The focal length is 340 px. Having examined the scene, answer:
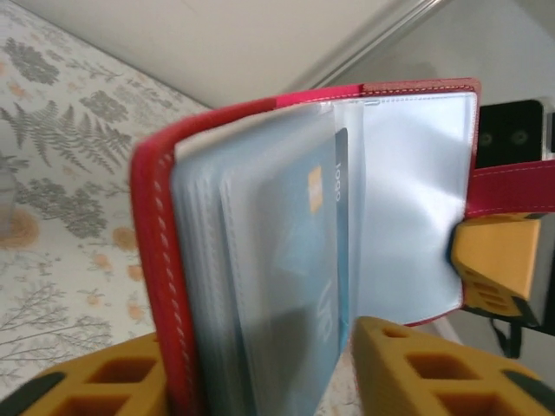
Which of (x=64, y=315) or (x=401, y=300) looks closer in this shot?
(x=401, y=300)

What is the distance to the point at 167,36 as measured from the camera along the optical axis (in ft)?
2.054

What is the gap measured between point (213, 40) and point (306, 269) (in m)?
0.702

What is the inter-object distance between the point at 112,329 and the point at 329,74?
797mm

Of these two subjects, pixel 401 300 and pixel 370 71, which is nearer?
pixel 401 300

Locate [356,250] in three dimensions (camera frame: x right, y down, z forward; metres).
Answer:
(0.032, 0.016, 0.130)

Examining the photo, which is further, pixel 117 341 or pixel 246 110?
pixel 117 341

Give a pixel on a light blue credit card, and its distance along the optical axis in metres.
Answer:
[295, 260], 0.077 metres

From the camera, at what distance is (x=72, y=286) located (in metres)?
0.289

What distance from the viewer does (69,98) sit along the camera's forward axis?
0.411 metres

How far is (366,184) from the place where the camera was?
4.93 inches

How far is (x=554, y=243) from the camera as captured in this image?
6.18 inches

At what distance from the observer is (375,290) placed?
0.449 ft

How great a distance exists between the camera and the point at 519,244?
14.1 cm

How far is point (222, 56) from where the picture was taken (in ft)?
2.370

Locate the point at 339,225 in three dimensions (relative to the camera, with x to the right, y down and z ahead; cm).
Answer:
(2.2, 0.6, 11.5)

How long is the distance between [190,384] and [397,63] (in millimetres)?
951

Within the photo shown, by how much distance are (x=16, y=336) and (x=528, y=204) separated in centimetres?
31.8
